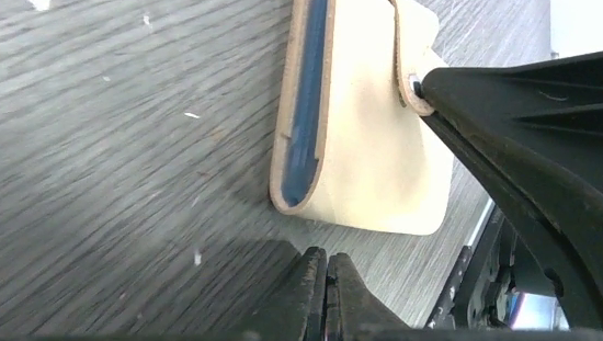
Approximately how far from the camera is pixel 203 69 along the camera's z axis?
4.43 inches

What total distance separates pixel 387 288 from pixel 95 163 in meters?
0.14

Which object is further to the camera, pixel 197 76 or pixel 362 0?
pixel 362 0

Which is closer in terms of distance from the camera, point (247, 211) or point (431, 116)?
point (247, 211)

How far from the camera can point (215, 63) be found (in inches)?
4.54

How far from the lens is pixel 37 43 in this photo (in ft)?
0.27

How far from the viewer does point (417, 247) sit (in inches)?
8.77

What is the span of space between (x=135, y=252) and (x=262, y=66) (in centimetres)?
5.9

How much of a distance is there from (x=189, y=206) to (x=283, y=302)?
1.25 inches

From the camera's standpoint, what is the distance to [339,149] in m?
0.13

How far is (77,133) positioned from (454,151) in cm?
11.4

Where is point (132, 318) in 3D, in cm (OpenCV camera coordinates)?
(-3.5, 3.1, 9.9)

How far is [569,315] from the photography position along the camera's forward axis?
0.12 meters

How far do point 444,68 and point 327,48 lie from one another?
0.06 metres

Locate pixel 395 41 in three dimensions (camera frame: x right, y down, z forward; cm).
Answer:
(3.2, -4.3, 16.1)

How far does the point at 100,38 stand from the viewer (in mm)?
92

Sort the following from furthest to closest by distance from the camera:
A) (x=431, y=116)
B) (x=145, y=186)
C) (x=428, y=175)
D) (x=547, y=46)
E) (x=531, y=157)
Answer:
(x=547, y=46)
(x=428, y=175)
(x=431, y=116)
(x=531, y=157)
(x=145, y=186)

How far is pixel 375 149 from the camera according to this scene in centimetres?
15.1

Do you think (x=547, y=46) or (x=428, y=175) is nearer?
(x=428, y=175)

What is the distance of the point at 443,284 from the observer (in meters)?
0.26

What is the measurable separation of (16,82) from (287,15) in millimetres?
76

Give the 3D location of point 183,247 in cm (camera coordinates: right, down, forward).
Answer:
(-2.7, 1.8, 10.9)

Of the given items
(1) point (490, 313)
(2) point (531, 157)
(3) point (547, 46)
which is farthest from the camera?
(3) point (547, 46)
